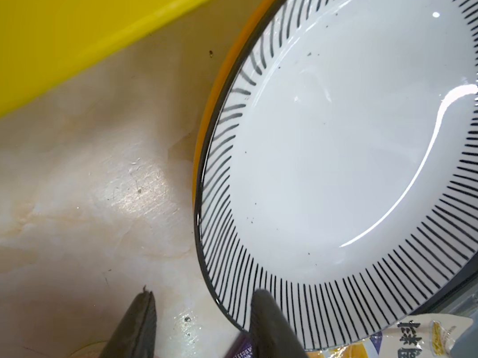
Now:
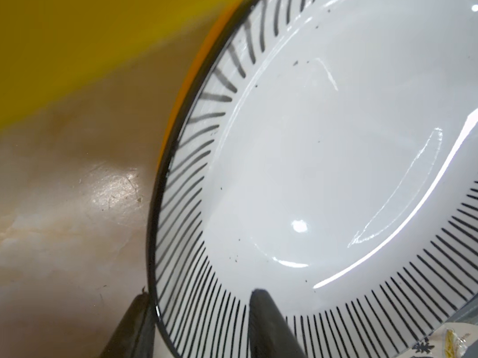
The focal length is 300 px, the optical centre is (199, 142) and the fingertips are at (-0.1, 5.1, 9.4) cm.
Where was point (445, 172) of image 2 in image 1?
[425, 165]
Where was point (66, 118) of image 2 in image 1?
[78, 119]
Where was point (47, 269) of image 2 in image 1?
[60, 253]
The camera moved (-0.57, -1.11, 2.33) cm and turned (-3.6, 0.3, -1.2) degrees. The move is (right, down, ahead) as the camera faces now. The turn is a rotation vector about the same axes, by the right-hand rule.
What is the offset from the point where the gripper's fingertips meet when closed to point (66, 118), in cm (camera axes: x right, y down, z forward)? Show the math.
In image 1: (78, 119)
Lens distortion: small
Corrected for the turn = (78, 119) rotated by (3.6, -0.3, 1.2) degrees = (76, 97)
Disparity in y = 97 − 118 = -21 px
Pixels from centre = 97 − 142 = -45 px
Depth = (focal length × move down − pixels from centre × move ahead) ÷ disparity = (300 × (-1.11) − (-45) × 2.33) ÷ (-21) = (-333 − (-104.85)) ÷ (-21) = -228.15 ÷ (-21) = 10.9 cm
Right of the camera = (x − centre x) × depth ÷ focal length = (66 − 199) × 10.9 ÷ 300 = -4.8 cm
Down from the camera = (y − centre y) × depth ÷ focal length = (118 − 142) × 10.9 ÷ 300 = -0.9 cm
From the fingertips = (right, down, depth) − fingertips = (-4.8, -0.9, 10.9) − (-0.1, 5.1, 9.4) = (-4.7, -6.0, 1.5) cm
Between the fingers? no
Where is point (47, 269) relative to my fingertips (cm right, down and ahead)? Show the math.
In image 1: (60, 253)
Lens distortion: small
Corrected for the turn = (60, 253) rotated by (3.6, -0.3, 1.2) degrees = (59, 229)
Disparity in y = 229 − 269 = -40 px
Pixels from centre = 229 − 142 = 87 px
Depth = (focal length × move down − pixels from centre × move ahead) ÷ disparity = (300 × (-1.11) − 87 × 2.33) ÷ (-40) = (-333 − 202.71) ÷ (-40) = -535.71 ÷ (-40) = 13.4 cm
Right of the camera ≈ -6.8 cm
Down from the camera ≈ 5.3 cm
From the fingertips = (right, down, depth) − fingertips = (-6.8, 5.3, 13.4) − (-0.1, 5.1, 9.4) = (-6.7, 0.2, 4.0) cm
Between the fingers? no
